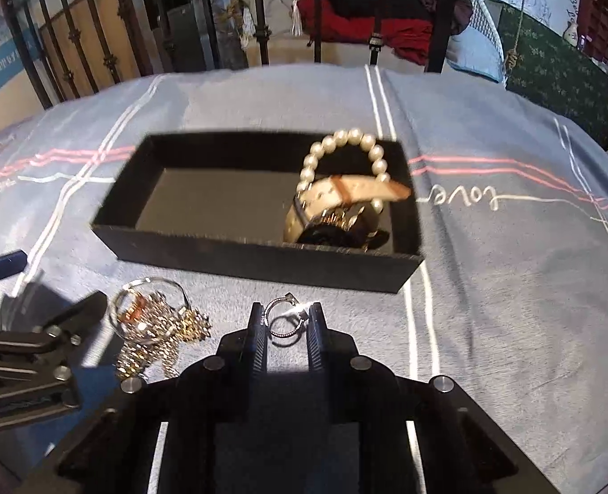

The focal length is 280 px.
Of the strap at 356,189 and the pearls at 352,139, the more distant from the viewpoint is the pearls.
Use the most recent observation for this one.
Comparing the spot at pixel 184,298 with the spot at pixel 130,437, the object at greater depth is the spot at pixel 184,298.
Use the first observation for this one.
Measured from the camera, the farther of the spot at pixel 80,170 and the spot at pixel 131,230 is the spot at pixel 80,170.
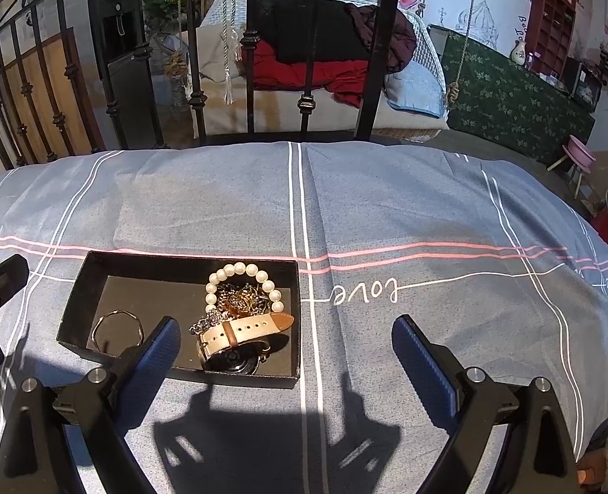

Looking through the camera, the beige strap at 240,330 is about 162 mm away.
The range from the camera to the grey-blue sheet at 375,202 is 316 mm.
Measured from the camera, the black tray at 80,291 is 182 mm away.
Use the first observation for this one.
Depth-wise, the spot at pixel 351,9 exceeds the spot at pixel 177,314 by 583 mm.
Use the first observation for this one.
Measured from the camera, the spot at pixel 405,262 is 129 mm away.
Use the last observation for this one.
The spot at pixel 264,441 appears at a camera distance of 161 mm.
